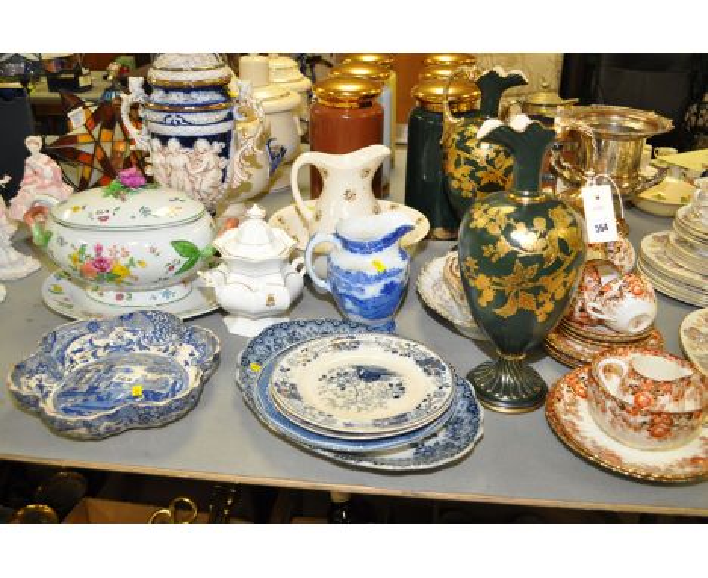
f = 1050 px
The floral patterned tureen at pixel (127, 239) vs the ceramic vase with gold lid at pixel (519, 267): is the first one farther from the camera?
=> Yes.
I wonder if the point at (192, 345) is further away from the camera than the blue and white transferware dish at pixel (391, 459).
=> Yes.
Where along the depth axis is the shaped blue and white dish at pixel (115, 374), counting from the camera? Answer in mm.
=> Looks like 1534 mm.
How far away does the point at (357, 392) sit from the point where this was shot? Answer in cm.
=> The depth is 144.2 cm.
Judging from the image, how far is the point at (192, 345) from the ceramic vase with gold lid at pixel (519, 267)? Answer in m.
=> 0.512 m or so.
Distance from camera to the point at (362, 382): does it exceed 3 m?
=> No.
